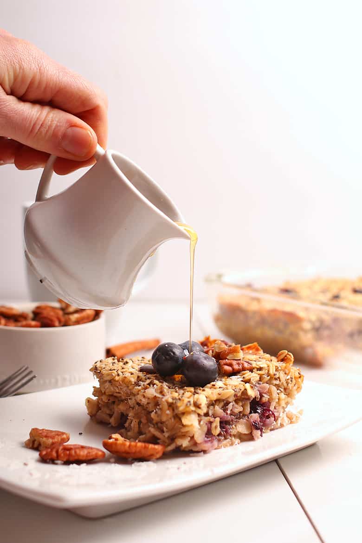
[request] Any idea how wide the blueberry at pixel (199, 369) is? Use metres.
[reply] 0.016 meters.
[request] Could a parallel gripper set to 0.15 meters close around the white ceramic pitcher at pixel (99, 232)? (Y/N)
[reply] Y.
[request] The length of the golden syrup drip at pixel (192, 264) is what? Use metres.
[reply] 0.059 meters.
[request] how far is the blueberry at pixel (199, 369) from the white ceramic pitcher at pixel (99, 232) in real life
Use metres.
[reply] 0.078 meters.
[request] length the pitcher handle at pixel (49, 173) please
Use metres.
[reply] 0.038 meters.
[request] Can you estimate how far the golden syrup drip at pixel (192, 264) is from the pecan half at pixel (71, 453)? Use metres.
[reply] 0.111 meters.
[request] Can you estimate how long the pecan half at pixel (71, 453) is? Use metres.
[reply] 0.027 meters.
